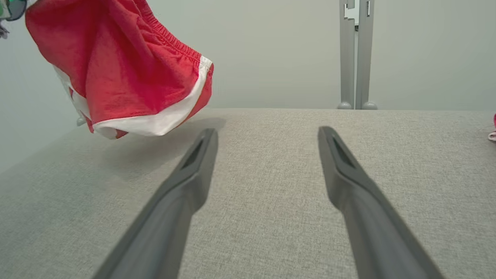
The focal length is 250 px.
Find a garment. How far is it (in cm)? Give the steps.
Location: (134, 75)
Endpoints: (68, 91), (162, 24)
Size in the image = √((162 - 68)² + (91 - 24)²) = 115 px
Actual size ≈ 14.8 cm
Depth = focal length × actual size / size in the image = 250 × 14.8 / 115 = 32.2 cm
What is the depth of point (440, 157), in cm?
28.4
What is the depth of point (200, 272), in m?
0.213
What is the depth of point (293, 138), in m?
0.363
